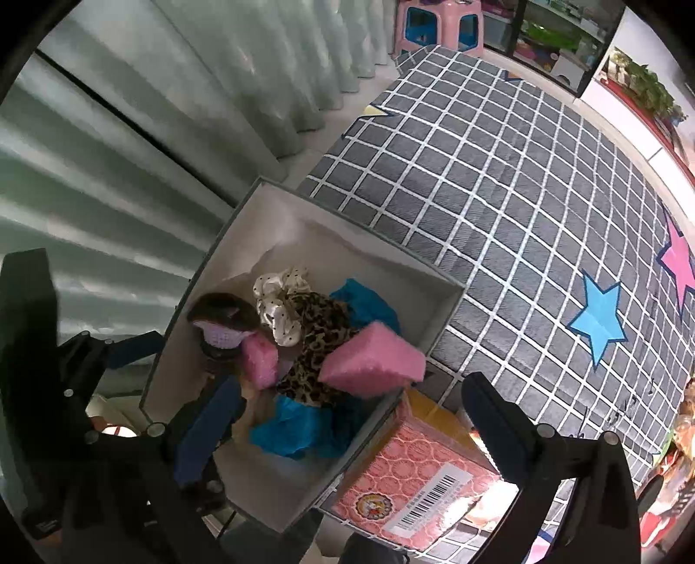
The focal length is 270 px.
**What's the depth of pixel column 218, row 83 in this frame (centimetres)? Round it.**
48 cm

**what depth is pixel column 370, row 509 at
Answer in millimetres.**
124 mm

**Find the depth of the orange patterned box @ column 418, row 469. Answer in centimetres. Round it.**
12 cm

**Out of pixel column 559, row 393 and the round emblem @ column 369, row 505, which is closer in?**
the round emblem @ column 369, row 505

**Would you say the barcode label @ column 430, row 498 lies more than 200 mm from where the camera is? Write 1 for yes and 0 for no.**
0

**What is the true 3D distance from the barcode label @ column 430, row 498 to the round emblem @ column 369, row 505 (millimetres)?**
37 mm

